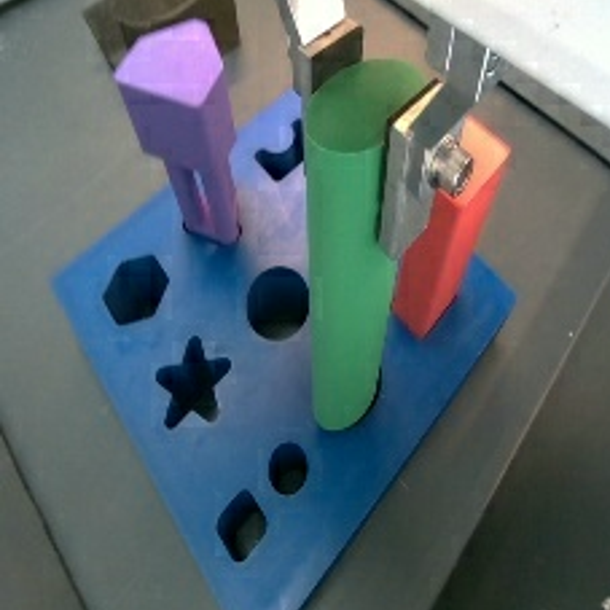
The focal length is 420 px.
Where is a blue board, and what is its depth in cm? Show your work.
Location: (200, 466)
Endpoints: (118, 229), (396, 475)
Size in pixels = sqrt((396 - 118)^2 + (475 - 229)^2) = 371 px
Actual size: about 23.2 cm
Distance = focal length * actual size / size in pixels = 420 * 23.2 / 371 = 26.3 cm
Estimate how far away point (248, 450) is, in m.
0.245
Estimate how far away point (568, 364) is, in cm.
31.7
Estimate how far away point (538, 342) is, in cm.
33.0
